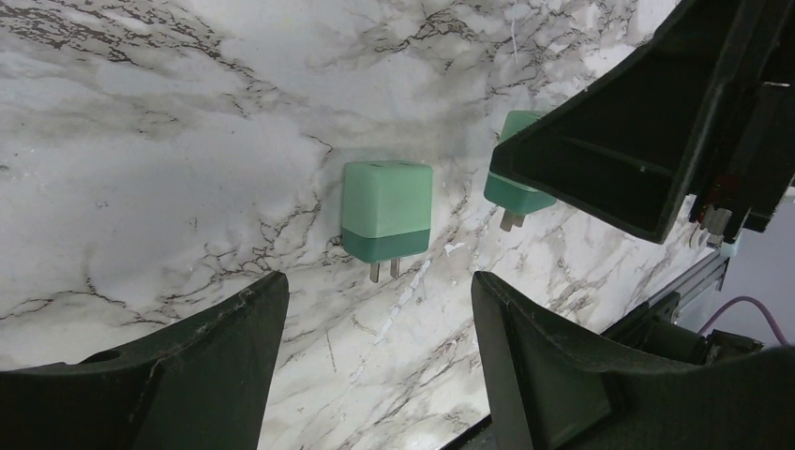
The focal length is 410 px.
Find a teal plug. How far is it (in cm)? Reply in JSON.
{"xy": [387, 187], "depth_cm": 18.7}
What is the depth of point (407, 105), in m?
0.213
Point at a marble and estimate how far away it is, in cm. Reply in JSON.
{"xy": [191, 108], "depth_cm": 15.2}
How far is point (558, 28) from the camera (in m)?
0.271
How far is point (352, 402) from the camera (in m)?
0.250
